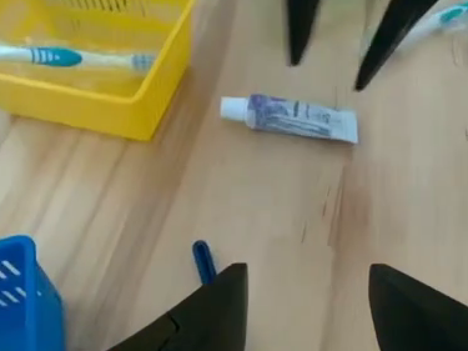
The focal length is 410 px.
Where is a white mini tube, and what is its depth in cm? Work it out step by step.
Pixel: (268, 113)
Opposite edges: (220, 105), (357, 129)
Size in the image = √((357 - 220)² + (129 - 105)²) = 139 px
Real size ≈ 10.0 cm
Depth = focal length × real size / size in the image = 410 × 10.0 / 139 = 29.5 cm
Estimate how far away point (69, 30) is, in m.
0.348
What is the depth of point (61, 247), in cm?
26.0
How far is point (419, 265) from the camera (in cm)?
25.3
